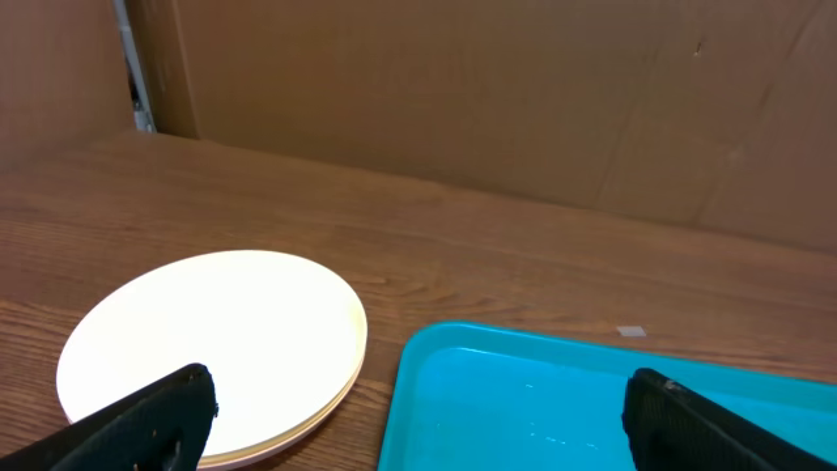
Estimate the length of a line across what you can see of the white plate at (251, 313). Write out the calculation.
True span ≈ 17.3 cm
Opposite edges: (94, 307), (343, 395)
Span in the image = √((343 - 94)² + (395 - 307)²) = 264 px
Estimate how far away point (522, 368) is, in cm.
32.4
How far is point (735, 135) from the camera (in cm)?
52.6
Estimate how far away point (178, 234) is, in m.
0.423
